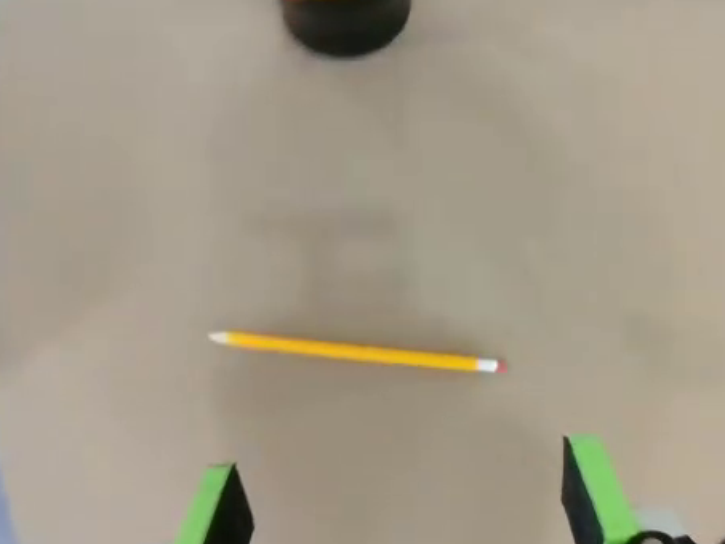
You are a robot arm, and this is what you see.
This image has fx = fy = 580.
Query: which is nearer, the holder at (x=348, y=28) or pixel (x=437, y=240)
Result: holder at (x=348, y=28)
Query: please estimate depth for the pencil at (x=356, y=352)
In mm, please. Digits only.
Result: 346
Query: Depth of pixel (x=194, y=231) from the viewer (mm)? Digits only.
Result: 355
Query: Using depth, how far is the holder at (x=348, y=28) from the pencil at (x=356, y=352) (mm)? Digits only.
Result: 189
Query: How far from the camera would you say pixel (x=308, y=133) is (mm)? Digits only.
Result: 351
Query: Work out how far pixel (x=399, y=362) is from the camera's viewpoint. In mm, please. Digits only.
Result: 346
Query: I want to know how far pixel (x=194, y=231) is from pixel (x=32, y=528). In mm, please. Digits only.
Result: 270
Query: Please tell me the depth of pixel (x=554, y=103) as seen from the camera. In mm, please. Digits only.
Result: 343
